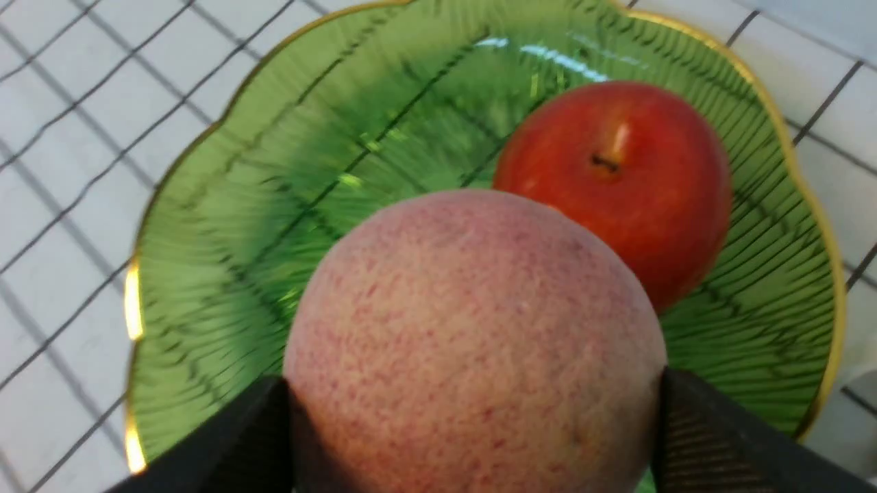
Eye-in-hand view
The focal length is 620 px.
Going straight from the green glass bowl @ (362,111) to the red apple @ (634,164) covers 145 mm.
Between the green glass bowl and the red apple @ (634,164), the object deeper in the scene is the green glass bowl.
